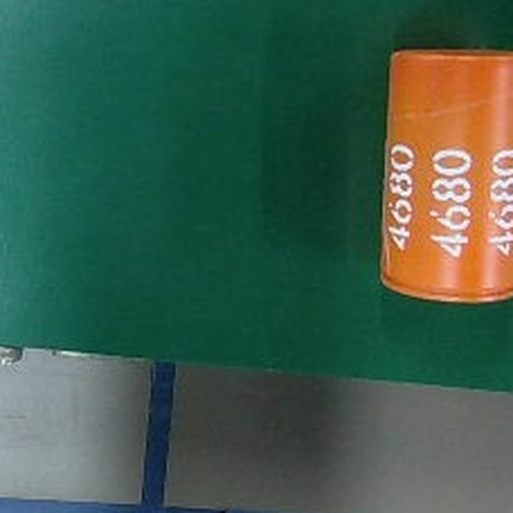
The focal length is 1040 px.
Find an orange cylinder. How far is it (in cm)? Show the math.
Location: (457, 129)
Edges: (447, 299), (463, 52)
Size in pixels = √((463 − 447)² + (299 − 52)²) = 248 px
Actual size ≈ 7.7 cm
Distance = focal length × actual size ÷ size in pixels = 1040 × 7.7 ÷ 248 = 32.3 cm
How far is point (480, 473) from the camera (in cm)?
46.8
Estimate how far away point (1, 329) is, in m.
0.372
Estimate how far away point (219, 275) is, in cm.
37.3
